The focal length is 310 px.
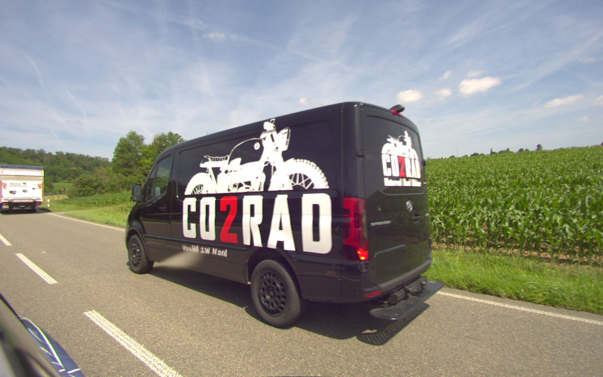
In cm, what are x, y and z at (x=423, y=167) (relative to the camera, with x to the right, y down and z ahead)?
(99, -15, 245)

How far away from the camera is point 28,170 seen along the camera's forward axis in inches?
901

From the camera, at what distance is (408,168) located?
2.53 meters

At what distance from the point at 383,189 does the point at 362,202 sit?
0.76ft

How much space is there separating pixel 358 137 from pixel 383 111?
31 cm

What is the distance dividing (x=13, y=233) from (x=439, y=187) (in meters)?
16.3

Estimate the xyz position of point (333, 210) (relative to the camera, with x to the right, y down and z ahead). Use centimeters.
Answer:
(34, 21, 292)

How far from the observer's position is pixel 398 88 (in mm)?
2565

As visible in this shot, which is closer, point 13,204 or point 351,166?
point 351,166

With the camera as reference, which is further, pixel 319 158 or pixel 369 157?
pixel 319 158

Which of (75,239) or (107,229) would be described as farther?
(107,229)

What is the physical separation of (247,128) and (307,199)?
1.24m

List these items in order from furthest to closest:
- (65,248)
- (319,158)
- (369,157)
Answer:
(65,248) > (319,158) > (369,157)

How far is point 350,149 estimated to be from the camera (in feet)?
9.47

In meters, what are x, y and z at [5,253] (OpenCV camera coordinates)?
(-7.47, 1.65, 8.02)

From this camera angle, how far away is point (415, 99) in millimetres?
2419

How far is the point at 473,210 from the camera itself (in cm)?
218

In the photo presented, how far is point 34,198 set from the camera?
2293 cm

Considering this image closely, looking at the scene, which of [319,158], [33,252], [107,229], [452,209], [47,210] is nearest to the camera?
[452,209]

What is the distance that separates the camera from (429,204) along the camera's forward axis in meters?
2.31

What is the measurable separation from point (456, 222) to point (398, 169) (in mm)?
590

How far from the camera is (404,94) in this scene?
247 cm

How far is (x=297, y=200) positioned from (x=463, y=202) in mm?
1526
